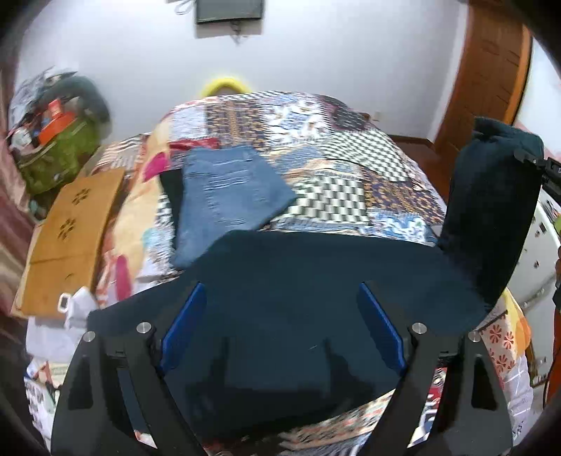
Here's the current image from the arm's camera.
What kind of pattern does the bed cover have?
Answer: A multicoloured patchwork, including black-and-white checks
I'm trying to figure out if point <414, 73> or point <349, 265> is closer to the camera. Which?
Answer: Point <349, 265>.
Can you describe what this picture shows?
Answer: A gripper lifts one end of a dark garment, which looks like a pair of pants, spread on a bed with a patchwork cover, with some folded blue denim lying behind it.
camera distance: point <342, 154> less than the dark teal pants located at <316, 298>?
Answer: Nope.
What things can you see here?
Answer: There is a bed with a colourful cover, a dark garment, folded blue denim, a wooden board, a brown door and black gripper parts.
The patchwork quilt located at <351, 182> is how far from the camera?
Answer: 0.401 m.
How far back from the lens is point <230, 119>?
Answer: 0.604 m.
